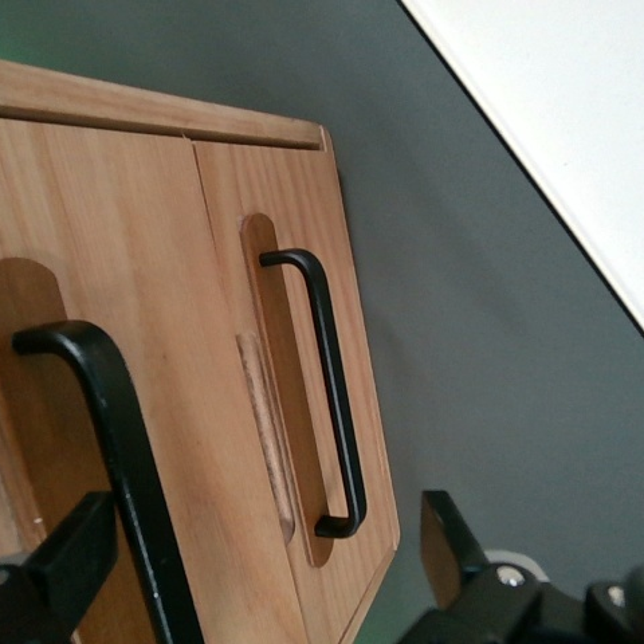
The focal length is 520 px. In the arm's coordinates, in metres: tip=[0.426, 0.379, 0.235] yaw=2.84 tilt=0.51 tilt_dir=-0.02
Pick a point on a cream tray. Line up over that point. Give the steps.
Cream tray: at (612, 161)
Spot straight below the gripper: (452, 311)
Gap right in the picture ≈ 0.088 m
Gap up in the picture ≈ 0.100 m
Picture right, in the arm's axes = (cos(yaw), sin(yaw)) = (cos(2.84), sin(2.84)) = (-0.955, 0.297)
Picture up, in the arm's axes = (-sin(yaw), cos(yaw)) = (-0.297, -0.955)
Move = gap right × picture right + gap up × picture up = 0.088 × (-0.955, 0.297) + 0.100 × (-0.297, -0.955) = (-0.114, -0.069) m
Goal = tip + move = (0.426, 0.379) + (-0.114, -0.069) = (0.312, 0.310) m
Length of the move = √((-0.114)² + (-0.069)²) = 0.133 m
Lined up before moving (within 0.02 m)? 0.133 ≥ 0.02, so no
